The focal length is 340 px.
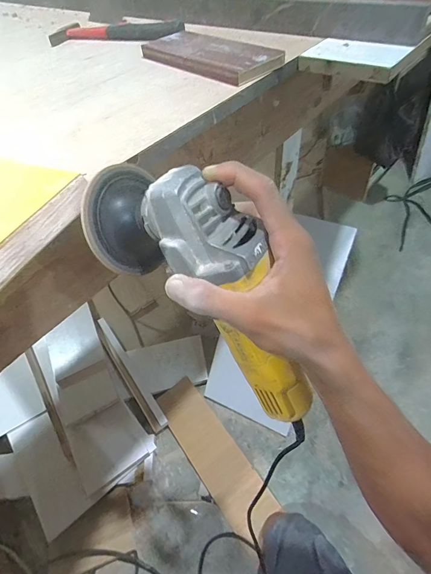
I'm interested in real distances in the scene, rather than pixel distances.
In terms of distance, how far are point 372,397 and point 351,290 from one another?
0.94 metres

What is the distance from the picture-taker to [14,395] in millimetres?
1007

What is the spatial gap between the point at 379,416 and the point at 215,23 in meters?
0.64

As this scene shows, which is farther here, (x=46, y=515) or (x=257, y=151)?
(x=46, y=515)

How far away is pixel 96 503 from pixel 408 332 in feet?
3.20

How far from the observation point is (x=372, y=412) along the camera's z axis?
10.14 inches

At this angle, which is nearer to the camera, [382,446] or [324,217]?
[382,446]

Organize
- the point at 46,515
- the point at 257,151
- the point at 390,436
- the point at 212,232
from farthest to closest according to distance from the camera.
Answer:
the point at 46,515 → the point at 257,151 → the point at 390,436 → the point at 212,232

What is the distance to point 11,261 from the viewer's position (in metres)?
0.22

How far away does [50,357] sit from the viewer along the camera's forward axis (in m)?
1.07

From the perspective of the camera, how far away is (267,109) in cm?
58.4

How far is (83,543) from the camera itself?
0.76 metres

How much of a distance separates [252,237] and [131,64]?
1.272 ft

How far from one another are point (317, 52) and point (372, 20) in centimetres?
8.2

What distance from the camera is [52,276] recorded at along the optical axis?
1.292ft

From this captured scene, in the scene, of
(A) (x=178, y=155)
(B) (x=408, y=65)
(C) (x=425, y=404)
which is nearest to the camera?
(A) (x=178, y=155)

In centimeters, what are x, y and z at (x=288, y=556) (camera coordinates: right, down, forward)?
(13.2, 48.8, 60.8)

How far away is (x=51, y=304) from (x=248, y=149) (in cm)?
41.1

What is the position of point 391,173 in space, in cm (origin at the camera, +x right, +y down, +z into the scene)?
(86.5, -55.9, 165.4)

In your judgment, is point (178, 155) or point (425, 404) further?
point (425, 404)

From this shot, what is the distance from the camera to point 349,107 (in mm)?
1219

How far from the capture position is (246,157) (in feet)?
1.96

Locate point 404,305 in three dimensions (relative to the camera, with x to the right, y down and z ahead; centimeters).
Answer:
(60.5, 5.9, 107.9)
